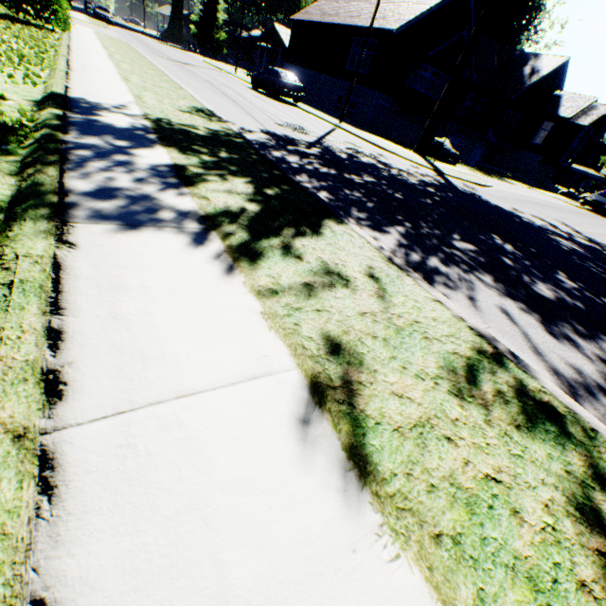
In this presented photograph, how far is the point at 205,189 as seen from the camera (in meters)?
3.66

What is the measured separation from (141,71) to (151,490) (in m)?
14.0

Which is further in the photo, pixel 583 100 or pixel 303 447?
pixel 583 100

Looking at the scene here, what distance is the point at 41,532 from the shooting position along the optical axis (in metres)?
0.97

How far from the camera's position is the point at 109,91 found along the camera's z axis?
258 inches

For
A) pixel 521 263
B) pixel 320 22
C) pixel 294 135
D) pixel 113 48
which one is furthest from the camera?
pixel 320 22

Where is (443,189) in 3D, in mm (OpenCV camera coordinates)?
(4608, -3708, 9930)

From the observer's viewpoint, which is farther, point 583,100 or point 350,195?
point 583,100

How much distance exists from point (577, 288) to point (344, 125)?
1705 cm

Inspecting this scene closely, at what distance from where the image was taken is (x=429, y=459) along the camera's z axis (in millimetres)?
1590

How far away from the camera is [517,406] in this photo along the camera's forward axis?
7.02 ft

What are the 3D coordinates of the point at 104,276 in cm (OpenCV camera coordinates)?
(-129, -17, 197)

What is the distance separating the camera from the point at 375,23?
73.4 feet

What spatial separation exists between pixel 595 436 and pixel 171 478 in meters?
2.75

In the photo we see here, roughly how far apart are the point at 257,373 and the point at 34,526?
101 centimetres

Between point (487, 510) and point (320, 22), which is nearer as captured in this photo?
point (487, 510)

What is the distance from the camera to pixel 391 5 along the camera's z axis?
76.9ft

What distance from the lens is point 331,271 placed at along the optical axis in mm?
2945

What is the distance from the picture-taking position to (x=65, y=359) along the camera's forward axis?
1.45 meters

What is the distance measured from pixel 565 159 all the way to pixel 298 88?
103 feet

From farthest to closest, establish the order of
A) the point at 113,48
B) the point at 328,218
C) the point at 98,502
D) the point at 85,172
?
1. the point at 113,48
2. the point at 328,218
3. the point at 85,172
4. the point at 98,502

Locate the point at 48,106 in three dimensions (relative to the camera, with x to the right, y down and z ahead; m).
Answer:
(-3.76, -2.91, 4.48)

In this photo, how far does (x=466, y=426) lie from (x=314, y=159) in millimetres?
7406
